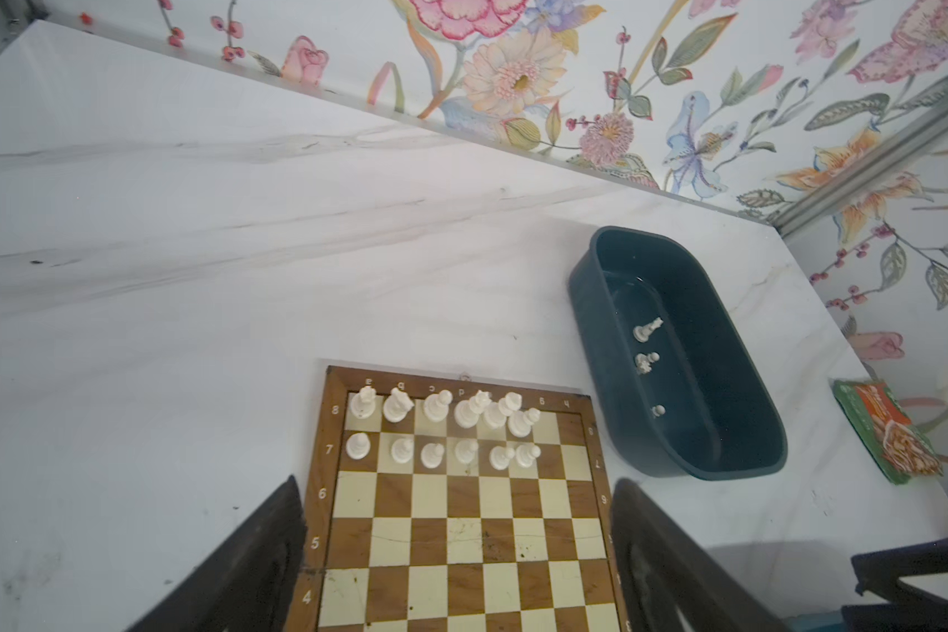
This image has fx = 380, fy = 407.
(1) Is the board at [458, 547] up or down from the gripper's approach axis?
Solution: down
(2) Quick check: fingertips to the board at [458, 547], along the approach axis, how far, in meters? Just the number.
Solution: 0.092
